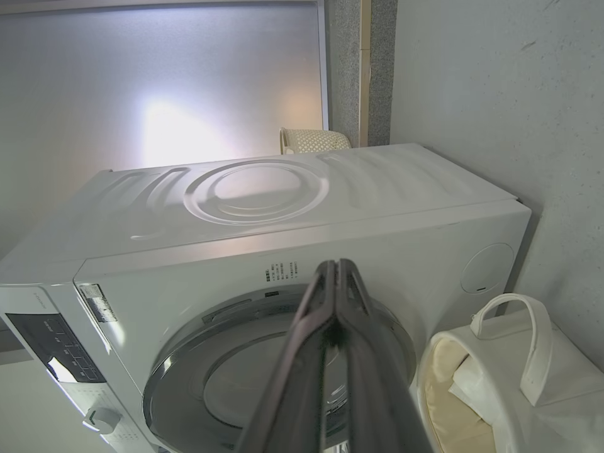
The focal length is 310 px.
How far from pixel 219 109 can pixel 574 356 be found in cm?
136.1

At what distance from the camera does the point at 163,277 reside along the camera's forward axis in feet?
1.47

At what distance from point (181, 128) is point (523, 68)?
121.3 centimetres

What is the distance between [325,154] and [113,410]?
0.70 meters

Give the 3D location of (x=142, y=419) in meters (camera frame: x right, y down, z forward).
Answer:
(-0.296, 0.359, 0.597)

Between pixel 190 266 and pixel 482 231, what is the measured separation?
0.47 meters

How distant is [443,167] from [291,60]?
87.6 cm

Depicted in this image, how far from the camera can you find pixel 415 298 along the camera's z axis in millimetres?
549

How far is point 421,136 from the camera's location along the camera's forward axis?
2.961 feet

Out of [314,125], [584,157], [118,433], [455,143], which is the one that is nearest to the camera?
[584,157]

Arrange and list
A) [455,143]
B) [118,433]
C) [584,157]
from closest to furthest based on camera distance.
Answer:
[584,157] < [118,433] < [455,143]

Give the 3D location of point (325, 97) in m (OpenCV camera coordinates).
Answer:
(0.101, -0.557, 1.328)

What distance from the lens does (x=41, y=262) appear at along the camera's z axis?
46.2 cm

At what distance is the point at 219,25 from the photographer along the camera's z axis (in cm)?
118.7

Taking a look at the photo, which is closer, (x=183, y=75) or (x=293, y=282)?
(x=293, y=282)

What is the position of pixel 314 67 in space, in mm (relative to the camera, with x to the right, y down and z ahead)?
(51, -678, 1305)

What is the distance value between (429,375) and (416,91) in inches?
30.95

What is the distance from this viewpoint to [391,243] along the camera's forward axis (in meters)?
0.48

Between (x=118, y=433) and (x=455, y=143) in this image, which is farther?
(x=455, y=143)

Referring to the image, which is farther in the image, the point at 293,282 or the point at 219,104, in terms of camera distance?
the point at 219,104

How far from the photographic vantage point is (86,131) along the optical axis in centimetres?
126.6

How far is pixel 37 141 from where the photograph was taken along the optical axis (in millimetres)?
1251

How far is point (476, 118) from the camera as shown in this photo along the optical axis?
65.9 cm
